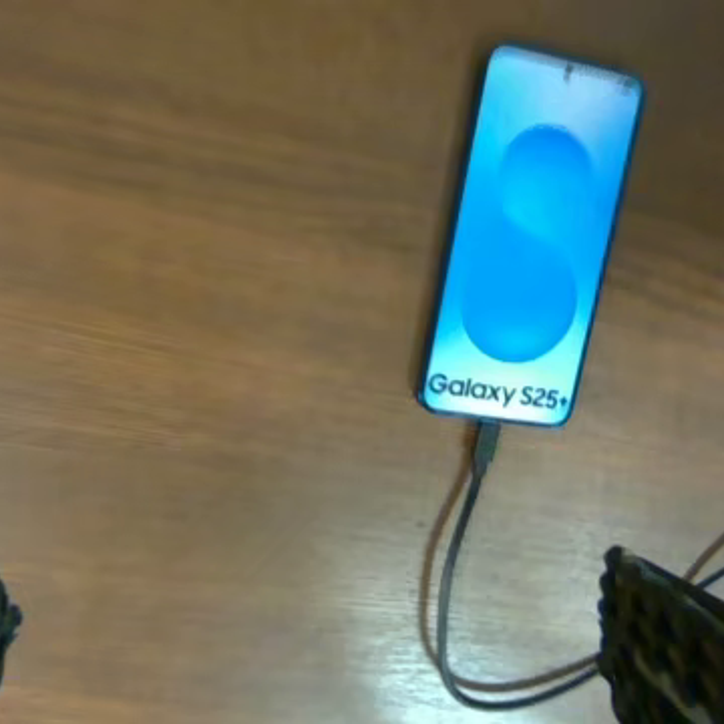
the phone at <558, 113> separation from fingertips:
25.2cm
